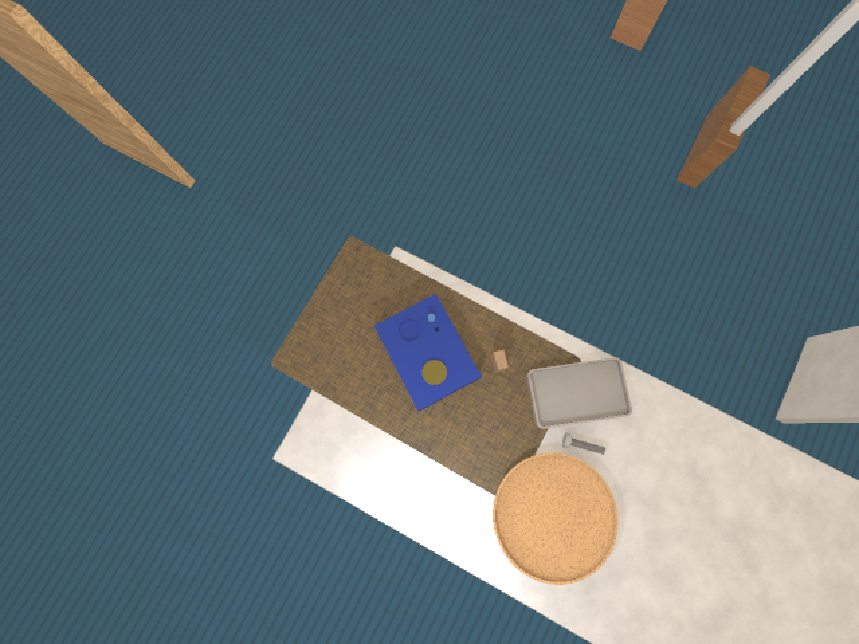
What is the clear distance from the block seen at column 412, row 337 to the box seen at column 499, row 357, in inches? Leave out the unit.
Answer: 1.3
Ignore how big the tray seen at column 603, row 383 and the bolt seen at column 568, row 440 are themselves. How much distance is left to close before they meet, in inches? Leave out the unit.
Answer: 0.6
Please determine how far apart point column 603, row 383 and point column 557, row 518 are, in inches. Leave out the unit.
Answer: 11.3
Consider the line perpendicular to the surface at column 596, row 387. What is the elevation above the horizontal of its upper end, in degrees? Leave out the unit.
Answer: 90
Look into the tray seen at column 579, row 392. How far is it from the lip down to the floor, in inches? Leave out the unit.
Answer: 0.6
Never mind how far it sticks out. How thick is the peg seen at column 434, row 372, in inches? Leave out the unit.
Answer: 1.9
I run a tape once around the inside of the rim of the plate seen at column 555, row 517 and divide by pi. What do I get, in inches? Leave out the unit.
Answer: 9.1
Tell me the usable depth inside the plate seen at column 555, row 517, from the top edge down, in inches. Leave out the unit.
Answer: 1.1
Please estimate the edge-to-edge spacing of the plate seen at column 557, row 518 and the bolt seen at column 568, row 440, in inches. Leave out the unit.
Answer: 0.6
